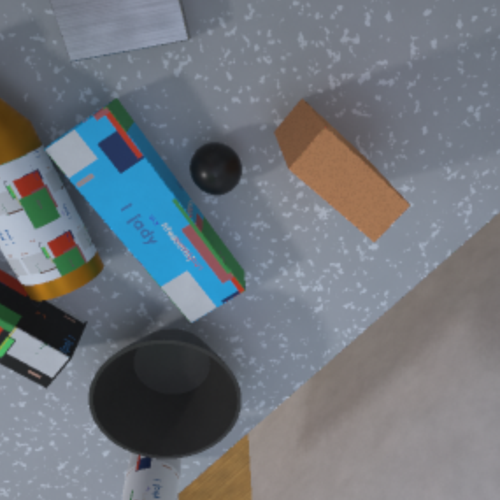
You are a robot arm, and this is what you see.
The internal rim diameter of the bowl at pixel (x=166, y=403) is 0.129 m.
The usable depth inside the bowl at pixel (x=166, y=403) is 0.063 m.
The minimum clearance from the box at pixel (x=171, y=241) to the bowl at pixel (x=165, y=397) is 0.014 m.
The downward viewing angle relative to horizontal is 67°.
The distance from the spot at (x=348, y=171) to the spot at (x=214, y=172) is 0.122 m.
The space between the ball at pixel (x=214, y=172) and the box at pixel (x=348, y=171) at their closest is 0.034 m.
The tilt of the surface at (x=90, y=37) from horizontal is 0°.
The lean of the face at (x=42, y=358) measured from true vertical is 90°.
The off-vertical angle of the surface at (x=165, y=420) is 24°.
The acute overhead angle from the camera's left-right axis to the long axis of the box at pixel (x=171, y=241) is 57°.
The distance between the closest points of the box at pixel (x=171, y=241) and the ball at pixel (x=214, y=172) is 0.015 m.
